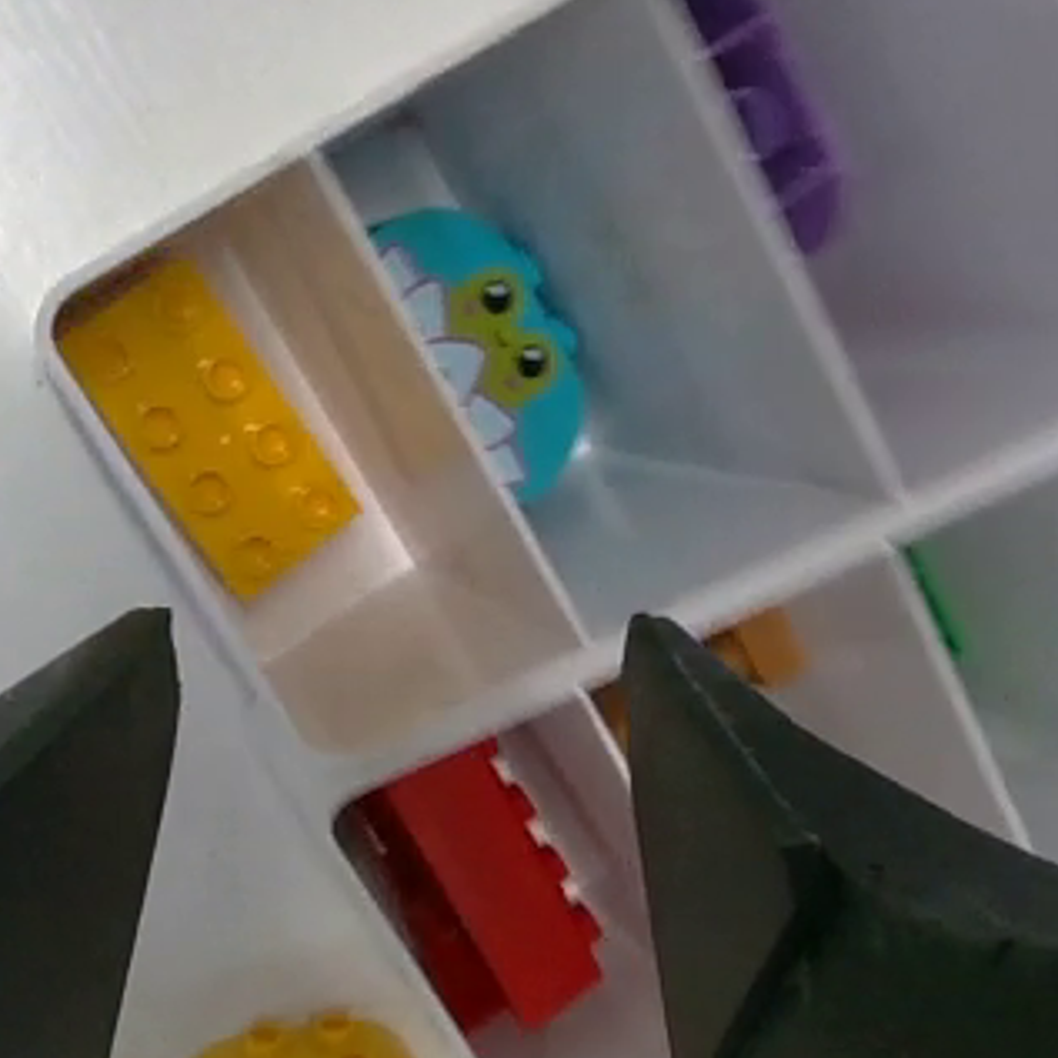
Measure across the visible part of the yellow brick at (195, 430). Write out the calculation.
True size: about 3.2 cm
Edge pixels: (138, 470), (273, 377)
Size in the image = sqrt((273 - 138)^2 + (470 - 377)^2) = 164 px
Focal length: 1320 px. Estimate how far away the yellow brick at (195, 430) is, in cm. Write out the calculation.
Distance = focal length * true size / size in the image = 1320 * 3.2 / 164 = 25.8 cm
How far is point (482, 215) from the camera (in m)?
0.282
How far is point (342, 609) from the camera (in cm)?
29.2
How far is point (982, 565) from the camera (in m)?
0.271
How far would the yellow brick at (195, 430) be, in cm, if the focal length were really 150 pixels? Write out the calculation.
Distance = focal length * true size / size in the image = 150 * 3.2 / 164 = 2.9 cm
